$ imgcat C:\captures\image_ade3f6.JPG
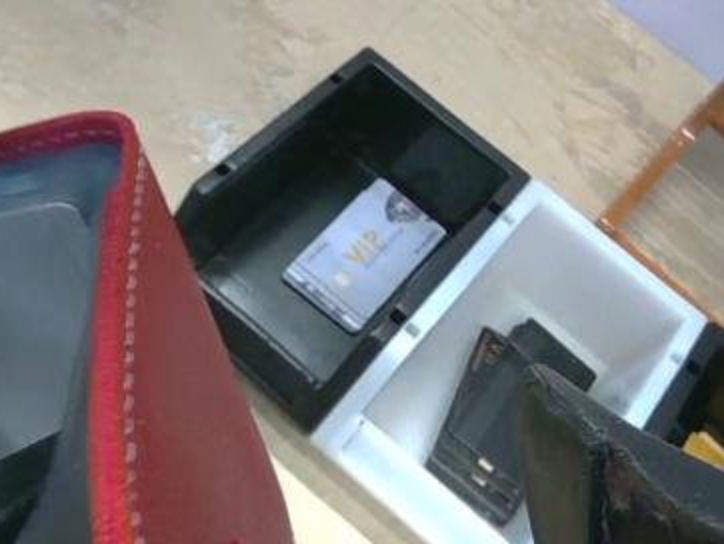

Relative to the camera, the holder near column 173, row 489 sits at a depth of 9.3 centimetres.
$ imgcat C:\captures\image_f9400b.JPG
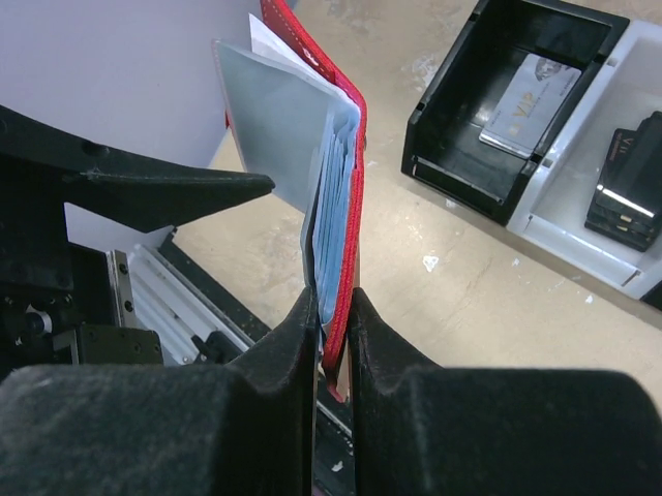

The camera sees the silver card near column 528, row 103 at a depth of 39.8 centimetres.
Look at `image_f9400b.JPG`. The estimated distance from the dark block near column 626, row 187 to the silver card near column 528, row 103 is 12.0 centimetres.
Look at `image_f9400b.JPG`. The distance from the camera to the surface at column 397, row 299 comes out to 44.9 centimetres.
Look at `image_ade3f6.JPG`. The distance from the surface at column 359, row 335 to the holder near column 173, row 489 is 35.5 centimetres.
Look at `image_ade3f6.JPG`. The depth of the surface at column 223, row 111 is 50.0 centimetres.
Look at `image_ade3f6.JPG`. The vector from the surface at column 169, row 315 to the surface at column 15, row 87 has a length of 42.0 centimetres.
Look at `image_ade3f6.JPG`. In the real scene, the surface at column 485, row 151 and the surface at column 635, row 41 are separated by 27.2 centimetres, point to point.
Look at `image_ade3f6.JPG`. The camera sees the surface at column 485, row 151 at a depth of 43.6 centimetres.
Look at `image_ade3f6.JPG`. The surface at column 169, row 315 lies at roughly 11.0 centimetres from the camera.
